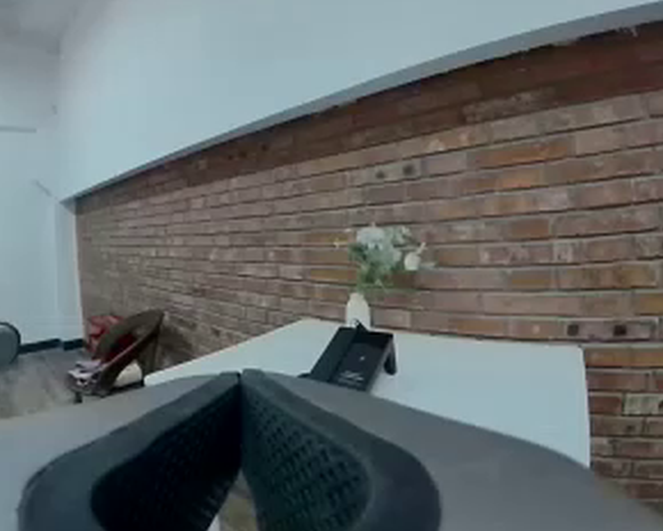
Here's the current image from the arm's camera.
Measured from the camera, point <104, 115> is 1.73 metres away.
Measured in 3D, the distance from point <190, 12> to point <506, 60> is 1.26 metres.
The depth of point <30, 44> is 2.10 metres.
